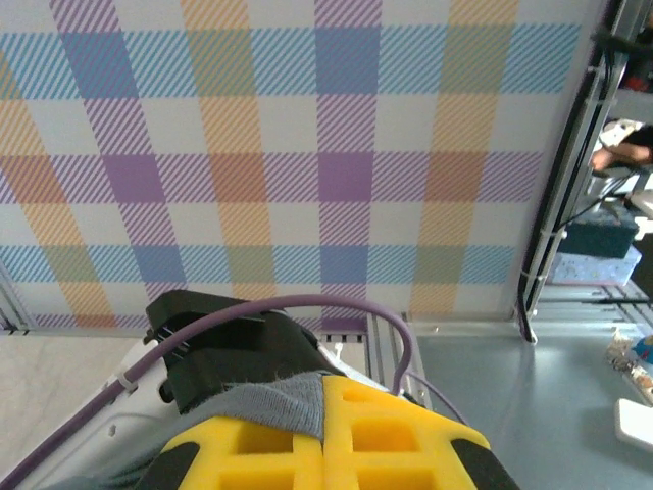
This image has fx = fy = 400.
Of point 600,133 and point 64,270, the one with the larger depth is point 64,270.
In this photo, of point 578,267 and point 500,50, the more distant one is point 578,267.
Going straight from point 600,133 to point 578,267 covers 0.354 meters.
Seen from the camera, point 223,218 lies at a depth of 0.698 meters.
